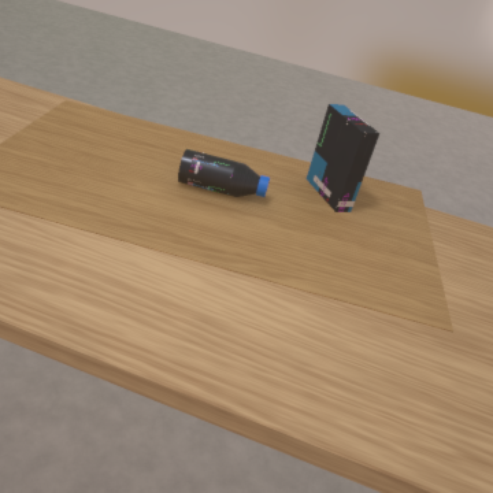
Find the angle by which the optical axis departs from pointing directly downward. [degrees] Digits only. 57
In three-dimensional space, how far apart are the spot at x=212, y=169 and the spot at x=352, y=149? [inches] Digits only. 7.8
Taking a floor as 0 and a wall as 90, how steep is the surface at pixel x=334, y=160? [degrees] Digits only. 90
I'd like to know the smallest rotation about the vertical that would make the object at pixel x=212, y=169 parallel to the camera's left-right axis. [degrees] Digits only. 10
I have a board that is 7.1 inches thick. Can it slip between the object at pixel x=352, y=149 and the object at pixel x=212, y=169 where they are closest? no
